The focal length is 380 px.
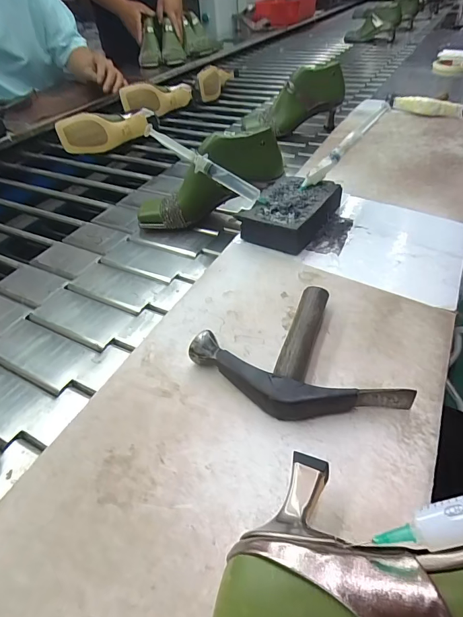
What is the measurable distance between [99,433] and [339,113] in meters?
0.982

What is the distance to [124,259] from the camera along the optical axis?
0.548 meters

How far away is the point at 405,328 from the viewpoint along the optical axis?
34.3 centimetres

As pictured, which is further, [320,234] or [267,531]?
[320,234]

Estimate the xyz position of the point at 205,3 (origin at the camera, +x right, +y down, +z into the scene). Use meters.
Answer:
(-0.138, -1.630, 2.015)

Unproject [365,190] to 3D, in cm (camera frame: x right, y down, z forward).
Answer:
(19.0, -16.7, 53.4)

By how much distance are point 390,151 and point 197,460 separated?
0.591 m

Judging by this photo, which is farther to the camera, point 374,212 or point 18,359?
point 374,212

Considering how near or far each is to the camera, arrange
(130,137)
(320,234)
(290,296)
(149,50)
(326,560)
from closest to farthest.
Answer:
1. (326,560)
2. (290,296)
3. (320,234)
4. (130,137)
5. (149,50)

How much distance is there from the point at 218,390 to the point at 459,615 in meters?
0.193

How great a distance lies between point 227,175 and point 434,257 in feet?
0.837

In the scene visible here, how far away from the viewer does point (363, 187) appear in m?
0.539

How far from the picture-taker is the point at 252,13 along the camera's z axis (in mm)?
2108

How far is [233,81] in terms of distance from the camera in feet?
4.031

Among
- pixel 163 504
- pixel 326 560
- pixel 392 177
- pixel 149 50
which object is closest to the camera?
pixel 326 560

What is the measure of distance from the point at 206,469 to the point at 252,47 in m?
2.060

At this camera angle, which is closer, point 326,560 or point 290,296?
point 326,560

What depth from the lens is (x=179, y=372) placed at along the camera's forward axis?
32.1 centimetres

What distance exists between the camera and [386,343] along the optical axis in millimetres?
333

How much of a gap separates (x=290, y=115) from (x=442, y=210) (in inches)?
18.89

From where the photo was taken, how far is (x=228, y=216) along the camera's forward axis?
2.043 ft

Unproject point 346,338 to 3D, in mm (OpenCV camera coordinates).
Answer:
(103, 27, 340)

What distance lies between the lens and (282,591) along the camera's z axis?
164mm
